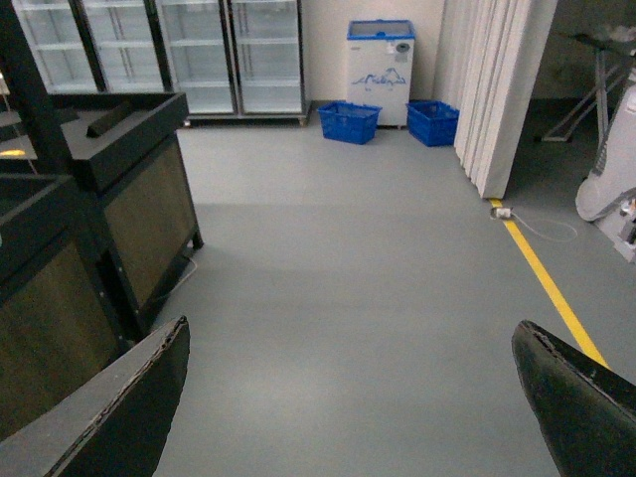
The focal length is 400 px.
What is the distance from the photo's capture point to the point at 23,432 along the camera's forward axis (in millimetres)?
62

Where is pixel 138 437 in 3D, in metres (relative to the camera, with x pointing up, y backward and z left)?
(-0.038, -0.077, 0.035)

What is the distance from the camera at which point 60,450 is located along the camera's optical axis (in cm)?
5.9

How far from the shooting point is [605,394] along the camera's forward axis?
72 millimetres

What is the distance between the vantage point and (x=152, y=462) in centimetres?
8.3

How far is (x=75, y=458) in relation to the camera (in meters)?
0.060

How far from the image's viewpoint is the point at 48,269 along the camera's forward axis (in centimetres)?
87.9

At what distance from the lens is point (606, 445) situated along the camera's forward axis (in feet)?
0.236

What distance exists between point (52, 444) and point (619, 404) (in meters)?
0.095

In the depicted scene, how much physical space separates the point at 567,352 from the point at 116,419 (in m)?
0.090

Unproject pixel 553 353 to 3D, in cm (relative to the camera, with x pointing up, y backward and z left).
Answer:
(-2.4, -8.5, -5.1)

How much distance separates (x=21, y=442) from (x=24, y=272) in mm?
945

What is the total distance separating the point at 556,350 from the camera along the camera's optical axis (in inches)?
3.32

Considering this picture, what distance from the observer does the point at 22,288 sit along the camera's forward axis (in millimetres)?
810

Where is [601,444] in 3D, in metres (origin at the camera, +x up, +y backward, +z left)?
(-0.037, -0.073, -0.053)

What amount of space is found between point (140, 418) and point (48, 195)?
99.3 cm
